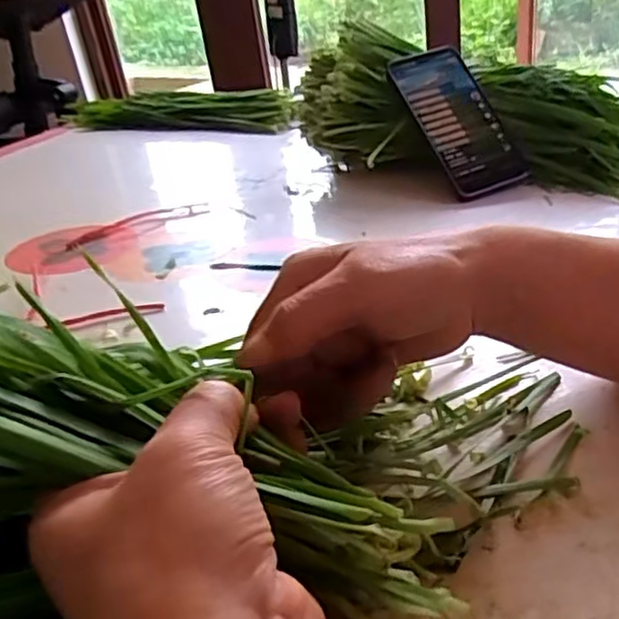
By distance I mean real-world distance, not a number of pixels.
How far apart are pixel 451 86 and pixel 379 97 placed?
0.070 meters

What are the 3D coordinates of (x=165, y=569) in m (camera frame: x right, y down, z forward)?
(-0.033, 0.063, 0.169)

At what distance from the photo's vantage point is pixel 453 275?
0.279m

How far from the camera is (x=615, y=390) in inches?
13.32

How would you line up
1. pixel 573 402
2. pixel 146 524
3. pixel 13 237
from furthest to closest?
pixel 13 237 → pixel 573 402 → pixel 146 524

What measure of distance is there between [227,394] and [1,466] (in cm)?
6.5

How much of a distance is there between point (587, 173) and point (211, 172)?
0.493 meters

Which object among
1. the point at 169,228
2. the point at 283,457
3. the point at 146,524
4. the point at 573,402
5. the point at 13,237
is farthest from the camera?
the point at 13,237

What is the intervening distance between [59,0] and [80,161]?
1.424 m

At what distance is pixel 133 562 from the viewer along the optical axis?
6.84 inches

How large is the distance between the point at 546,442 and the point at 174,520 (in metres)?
0.207

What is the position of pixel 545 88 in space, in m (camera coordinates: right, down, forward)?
(0.234, -0.218, 0.644)

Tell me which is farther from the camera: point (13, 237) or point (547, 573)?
point (13, 237)

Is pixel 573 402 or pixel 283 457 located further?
pixel 573 402

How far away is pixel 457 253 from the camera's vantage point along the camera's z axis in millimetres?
284

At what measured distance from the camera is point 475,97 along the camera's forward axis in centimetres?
64.5

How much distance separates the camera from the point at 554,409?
0.336 metres

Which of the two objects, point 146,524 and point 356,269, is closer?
point 146,524

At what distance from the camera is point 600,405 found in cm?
33.4

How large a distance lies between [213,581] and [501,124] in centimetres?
55.9

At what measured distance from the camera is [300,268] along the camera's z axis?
0.945ft

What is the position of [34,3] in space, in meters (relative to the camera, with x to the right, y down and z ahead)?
(-0.678, -0.788, 2.016)

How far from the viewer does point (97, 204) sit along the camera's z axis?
2.806 feet
